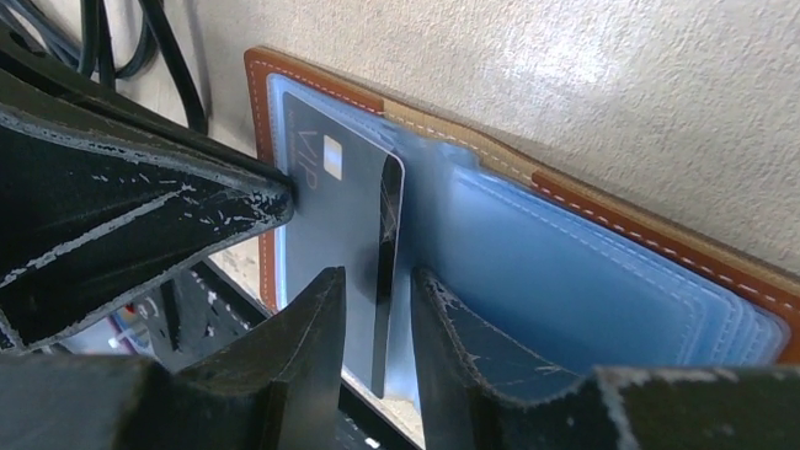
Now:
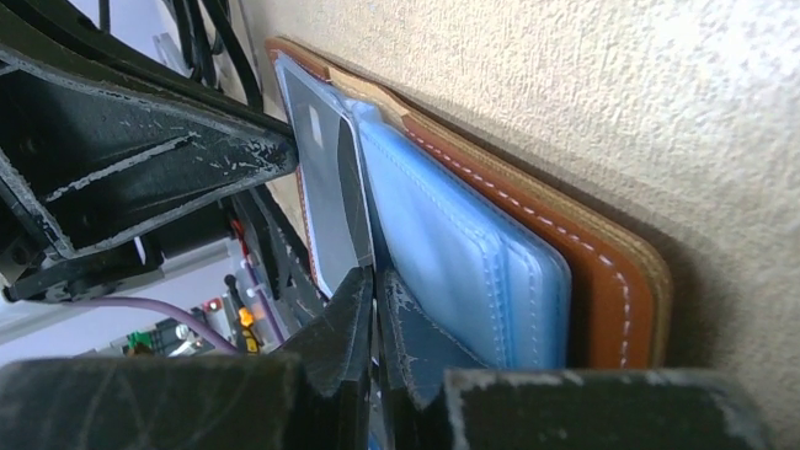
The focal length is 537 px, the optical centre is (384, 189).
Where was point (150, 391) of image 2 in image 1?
on the gripper
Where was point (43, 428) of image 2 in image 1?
on the gripper
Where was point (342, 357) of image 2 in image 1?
on the gripper
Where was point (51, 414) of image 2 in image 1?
on the gripper
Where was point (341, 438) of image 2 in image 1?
on the gripper
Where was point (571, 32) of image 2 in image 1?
out of view
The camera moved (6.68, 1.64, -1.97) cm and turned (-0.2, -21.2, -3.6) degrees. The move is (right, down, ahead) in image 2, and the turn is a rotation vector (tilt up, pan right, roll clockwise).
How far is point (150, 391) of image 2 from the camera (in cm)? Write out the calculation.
Match in image 1: it moves with the camera, so can't triangulate
Depth by eye ≈ 3.2 cm
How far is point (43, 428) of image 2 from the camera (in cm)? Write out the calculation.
Match in image 1: it moves with the camera, so can't triangulate
Depth by eye ≈ 3.1 cm
